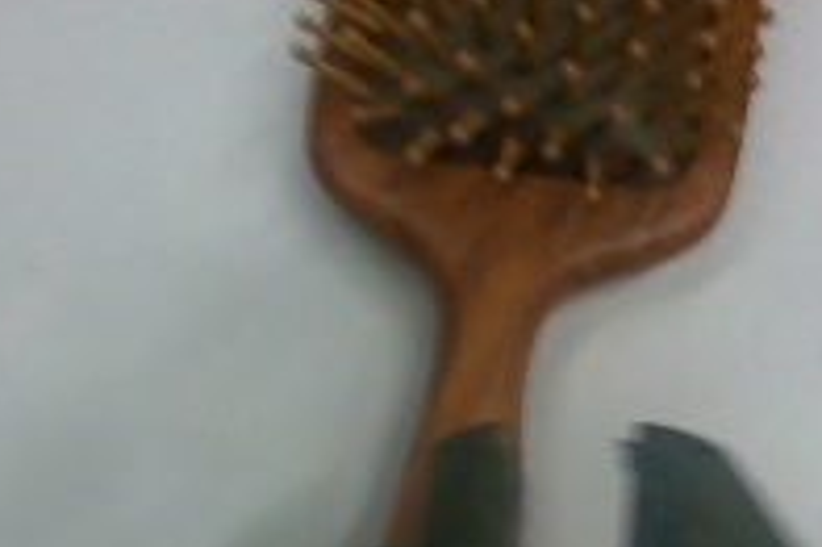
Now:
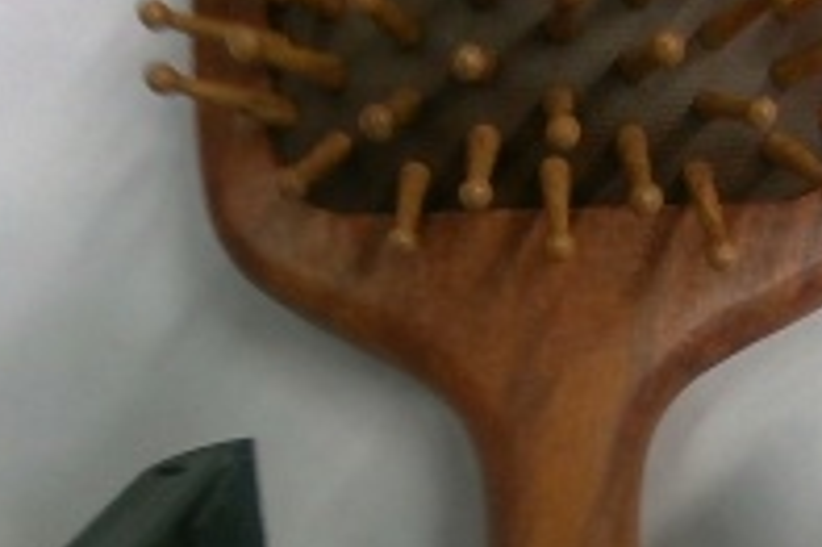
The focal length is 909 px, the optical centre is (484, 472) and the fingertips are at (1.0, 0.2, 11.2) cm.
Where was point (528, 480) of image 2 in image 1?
[465, 324]
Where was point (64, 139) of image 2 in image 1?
[224, 98]
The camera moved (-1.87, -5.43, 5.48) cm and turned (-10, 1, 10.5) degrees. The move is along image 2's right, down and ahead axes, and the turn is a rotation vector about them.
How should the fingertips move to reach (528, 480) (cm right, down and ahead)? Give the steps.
Same point in image 1: (465, 324)
Lens distortion: small
Without the rotation = (465, 324) rotated by (10, -1, -10.5) degrees = (405, 163)
Shift in y = 163 − 480 = -317 px
Pixels from centre = 163 − 472 = -309 px
Depth = (focal length × move down − pixels from centre × move ahead) / shift = (909 × (-5.43) − (-309) × 5.48) / (-317) = (-4935.87 − (-1693.32)) / (-317) = -3242.55 / (-317) = 10.2 cm
Right of the camera = (x − centre x) × depth / focal length = (528 − 484) × 10.2 / 909 = 0.5 cm
Down from the camera = (y − centre y) × depth / focal length = (480 − 472) × 10.2 / 909 = 0.1 cm
From the fingertips = (right, down, depth) − fingertips = (0.5, 0.1, 10.2) − (1.0, 0.2, 11.2) = (-0.5, -0.1, -1.0) cm
Between the fingers? yes
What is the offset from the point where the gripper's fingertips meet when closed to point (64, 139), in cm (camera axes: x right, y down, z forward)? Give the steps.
Same point in image 1: (224, 98)
Lens distortion: small
Without the rotation = (224, 98) rotated by (10, -1, -10.5) degrees = (97, -43)
Shift in y = -43 − 139 = -182 px
Pixels from centre = -43 − 472 = -515 px
Depth = (focal length × move down − pixels from centre × move ahead) / shift = (909 × (-5.43) − (-515) × 5.48) / (-182) = (-4935.87 − (-2822.2)) / (-182) = -2113.67 / (-182) = 11.6 cm
Right of the camera = (x − centre x) × depth / focal length = (64 − 484) × 11.6 / 909 = -5.4 cm
Down from the camera = (y − centre y) × depth / focal length = (139 − 472) × 11.6 / 909 = -4.2 cm
From the fingertips = (right, down, depth) − fingertips = (-5.4, -4.2, 11.6) − (1.0, 0.2, 11.2) = (-6.4, -4.4, 0.4) cm
Between the fingers? no
